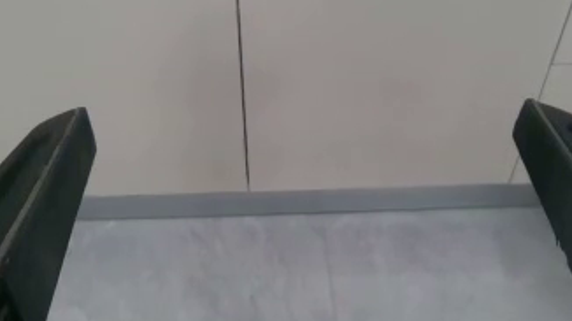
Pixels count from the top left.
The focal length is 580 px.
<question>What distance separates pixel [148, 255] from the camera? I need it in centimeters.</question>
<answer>About 94.8 centimeters.</answer>
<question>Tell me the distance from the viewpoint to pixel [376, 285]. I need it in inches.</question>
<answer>About 36.0 inches.</answer>
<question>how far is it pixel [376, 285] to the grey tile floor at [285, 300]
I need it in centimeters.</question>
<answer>About 14.7 centimeters.</answer>
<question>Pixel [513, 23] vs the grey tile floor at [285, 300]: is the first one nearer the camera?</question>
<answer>Yes.</answer>
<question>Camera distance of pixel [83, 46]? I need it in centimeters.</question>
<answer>About 70.8 centimeters.</answer>
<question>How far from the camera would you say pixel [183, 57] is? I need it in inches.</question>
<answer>About 28.8 inches.</answer>
